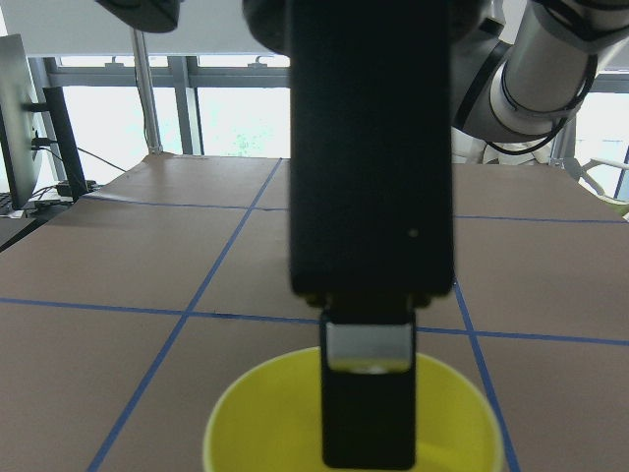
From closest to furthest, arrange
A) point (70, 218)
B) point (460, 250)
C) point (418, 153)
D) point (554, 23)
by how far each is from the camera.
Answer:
point (418, 153)
point (554, 23)
point (460, 250)
point (70, 218)

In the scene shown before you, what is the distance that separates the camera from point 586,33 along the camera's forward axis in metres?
0.35

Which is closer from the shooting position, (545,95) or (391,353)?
(391,353)

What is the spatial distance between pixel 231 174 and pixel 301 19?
1.16 m

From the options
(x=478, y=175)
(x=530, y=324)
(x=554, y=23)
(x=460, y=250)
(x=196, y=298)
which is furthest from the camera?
(x=478, y=175)

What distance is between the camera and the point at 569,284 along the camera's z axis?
0.74 metres

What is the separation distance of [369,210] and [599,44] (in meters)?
0.37

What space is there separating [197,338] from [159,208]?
486 mm

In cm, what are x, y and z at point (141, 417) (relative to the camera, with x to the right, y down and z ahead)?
(-18.6, 19.2, 48.7)

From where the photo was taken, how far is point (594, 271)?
77.4 cm

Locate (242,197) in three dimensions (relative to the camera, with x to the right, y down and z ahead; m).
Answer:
(-0.172, -0.097, 1.082)

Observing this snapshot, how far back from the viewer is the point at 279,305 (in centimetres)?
68.0

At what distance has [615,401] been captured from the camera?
51.2 centimetres

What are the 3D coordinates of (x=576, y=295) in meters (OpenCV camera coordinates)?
(0.407, 0.090, 0.708)

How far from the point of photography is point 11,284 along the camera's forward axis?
726mm

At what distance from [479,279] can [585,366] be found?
0.706 feet

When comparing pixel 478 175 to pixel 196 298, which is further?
pixel 478 175

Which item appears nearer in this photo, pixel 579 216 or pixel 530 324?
pixel 530 324

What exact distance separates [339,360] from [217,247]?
0.76 m

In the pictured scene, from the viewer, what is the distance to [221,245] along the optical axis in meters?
0.85

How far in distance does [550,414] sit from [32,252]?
0.85 metres

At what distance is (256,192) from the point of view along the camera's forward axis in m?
1.11

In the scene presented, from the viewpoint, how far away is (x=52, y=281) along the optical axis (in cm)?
73.3
